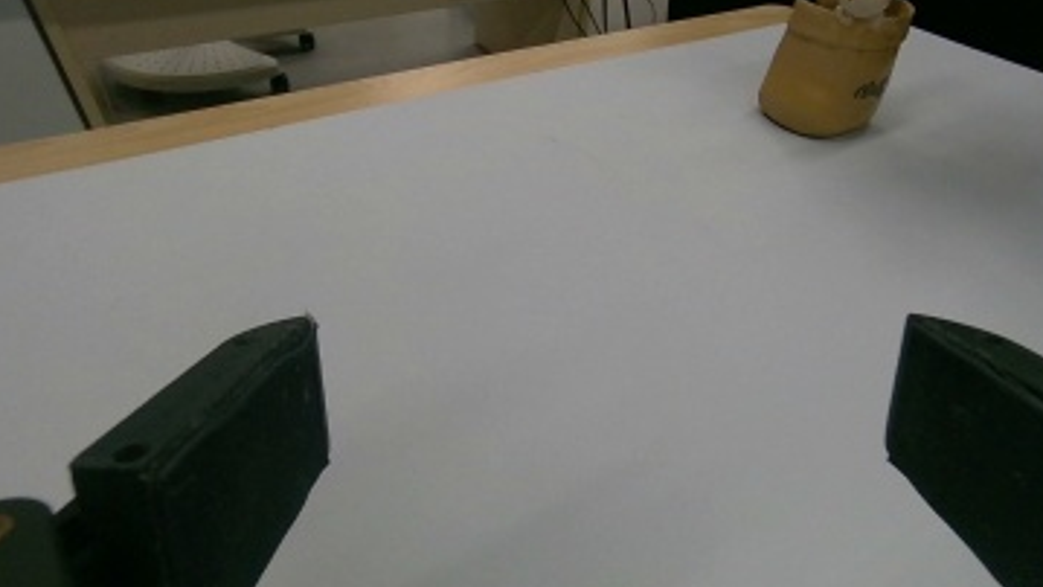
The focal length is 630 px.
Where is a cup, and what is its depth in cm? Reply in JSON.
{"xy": [832, 62], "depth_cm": 39.5}
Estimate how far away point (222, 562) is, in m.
0.069
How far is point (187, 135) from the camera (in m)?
0.432
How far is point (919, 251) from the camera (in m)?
0.333
